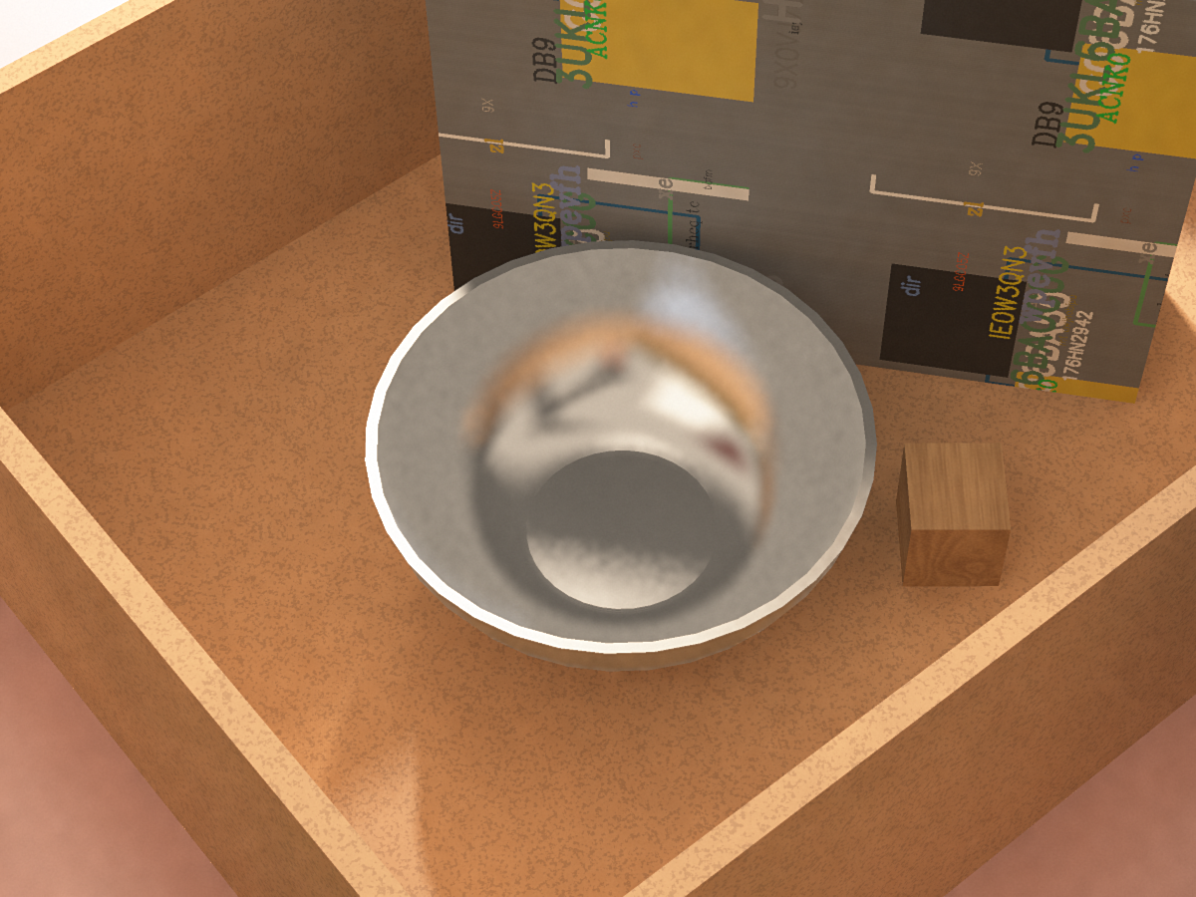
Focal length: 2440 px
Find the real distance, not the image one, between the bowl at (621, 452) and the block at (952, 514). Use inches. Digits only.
4.0
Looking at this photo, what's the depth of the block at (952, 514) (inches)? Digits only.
26.3
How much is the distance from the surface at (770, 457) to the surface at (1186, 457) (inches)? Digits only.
4.9
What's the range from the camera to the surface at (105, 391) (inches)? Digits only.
28.9
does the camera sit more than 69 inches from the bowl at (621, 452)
no
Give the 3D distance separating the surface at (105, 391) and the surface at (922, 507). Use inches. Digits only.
9.8
